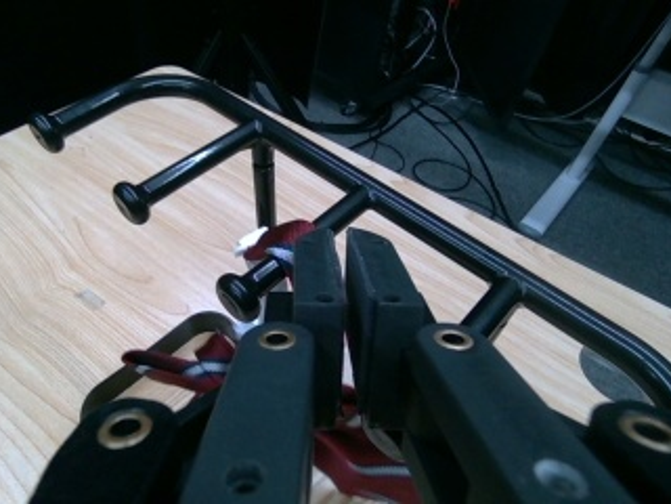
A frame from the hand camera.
Which is farther away in this picture, point (380, 425) or point (470, 145)?
[A] point (470, 145)
[B] point (380, 425)
Answer: A
How far does point (468, 38) lie from the point of view of this shot?
[A] 163.4 cm
[B] 82.1 cm
Answer: A
Say whether the rack peg located at (263, 278) sits closer to the lens than point (657, 326) does.
[A] No
[B] Yes
Answer: B
